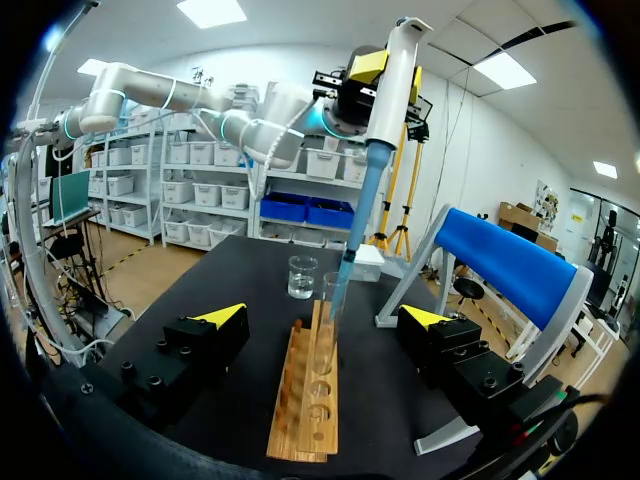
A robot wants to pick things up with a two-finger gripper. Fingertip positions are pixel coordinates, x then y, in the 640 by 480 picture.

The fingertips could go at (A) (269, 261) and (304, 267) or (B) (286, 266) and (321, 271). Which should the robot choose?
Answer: B

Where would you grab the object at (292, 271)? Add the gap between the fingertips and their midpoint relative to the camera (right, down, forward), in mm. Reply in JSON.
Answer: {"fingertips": [[284, 269], [320, 274]], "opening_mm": 84, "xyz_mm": [-50, 85, 471]}

